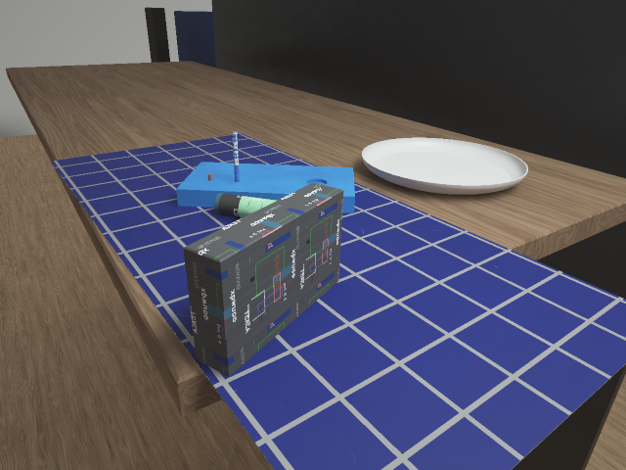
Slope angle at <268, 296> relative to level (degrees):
90 deg
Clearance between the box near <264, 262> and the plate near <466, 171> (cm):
19.5 centimeters
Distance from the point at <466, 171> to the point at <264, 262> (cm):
39.6 centimeters
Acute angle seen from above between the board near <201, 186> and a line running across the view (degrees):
3 deg
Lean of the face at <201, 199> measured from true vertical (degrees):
0 deg
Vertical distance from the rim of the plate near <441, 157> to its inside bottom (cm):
1.6 centimeters
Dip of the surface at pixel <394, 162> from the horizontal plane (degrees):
0 deg
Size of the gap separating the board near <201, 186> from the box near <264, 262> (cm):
11.7 centimeters
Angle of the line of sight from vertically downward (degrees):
64 deg
